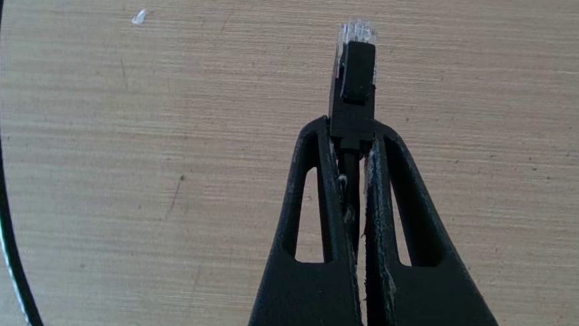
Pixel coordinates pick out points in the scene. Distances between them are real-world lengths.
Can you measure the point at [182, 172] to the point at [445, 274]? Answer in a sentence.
A straight line from the point at [182, 172] to the point at [445, 274] would be 229 mm long.
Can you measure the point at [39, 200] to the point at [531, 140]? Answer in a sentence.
A straight line from the point at [39, 200] to the point at [531, 140] would be 321 mm long.
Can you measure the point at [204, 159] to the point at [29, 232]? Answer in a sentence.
A straight line from the point at [204, 159] to the point at [29, 232] would be 122 mm long.
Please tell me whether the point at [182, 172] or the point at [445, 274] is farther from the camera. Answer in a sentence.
From the camera's viewpoint, the farther of the point at [182, 172] and the point at [445, 274] is the point at [182, 172].
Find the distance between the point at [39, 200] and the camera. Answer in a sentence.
The point at [39, 200] appears at a camera distance of 294 mm.
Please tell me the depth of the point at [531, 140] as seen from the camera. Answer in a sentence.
The distance from the camera to the point at [531, 140] is 268 mm.
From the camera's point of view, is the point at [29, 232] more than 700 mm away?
No.
